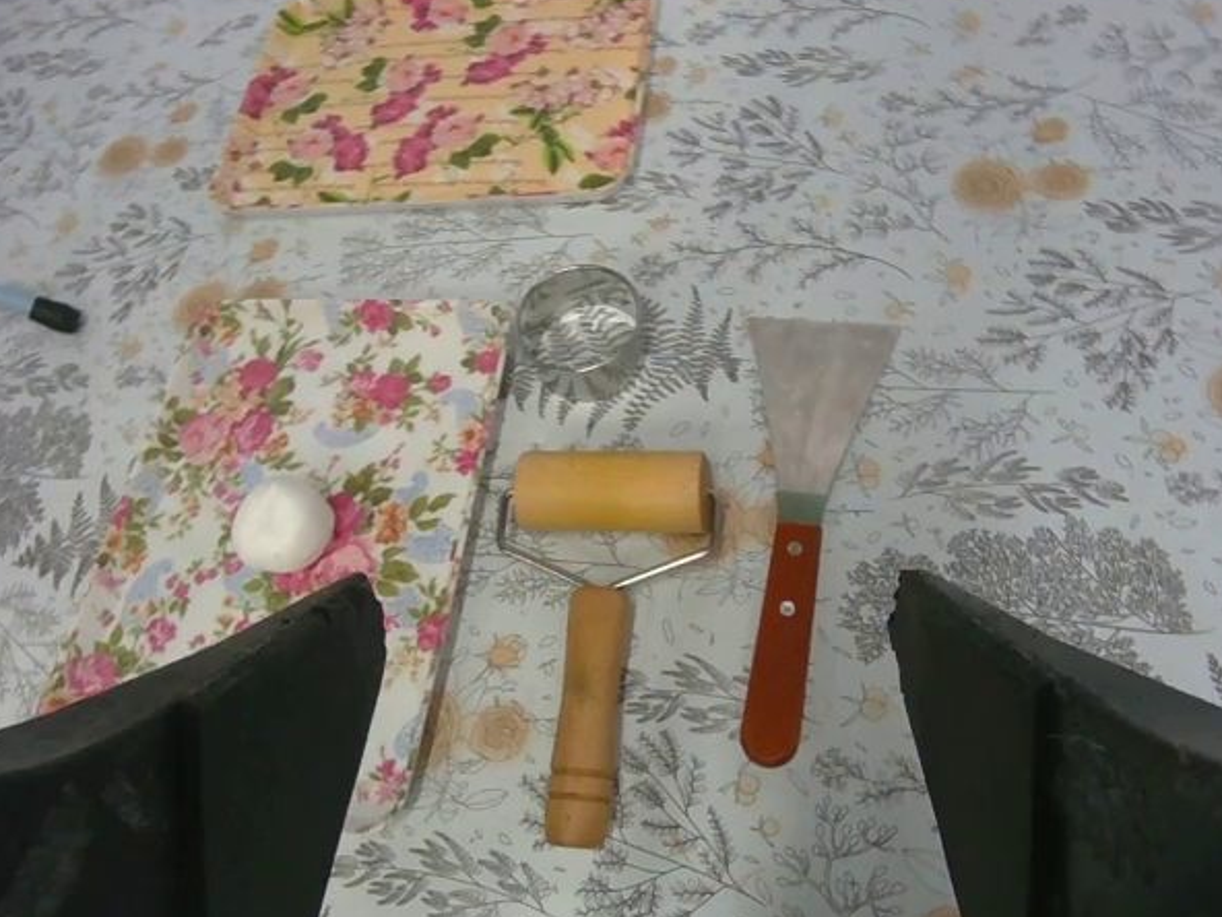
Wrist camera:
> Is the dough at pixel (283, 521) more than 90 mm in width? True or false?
false
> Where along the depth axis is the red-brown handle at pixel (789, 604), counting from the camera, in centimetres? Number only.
41.8
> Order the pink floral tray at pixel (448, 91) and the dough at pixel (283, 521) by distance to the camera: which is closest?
dough
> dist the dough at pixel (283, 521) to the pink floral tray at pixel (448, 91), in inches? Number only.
13.3
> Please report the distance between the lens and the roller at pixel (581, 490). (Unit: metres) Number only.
0.435
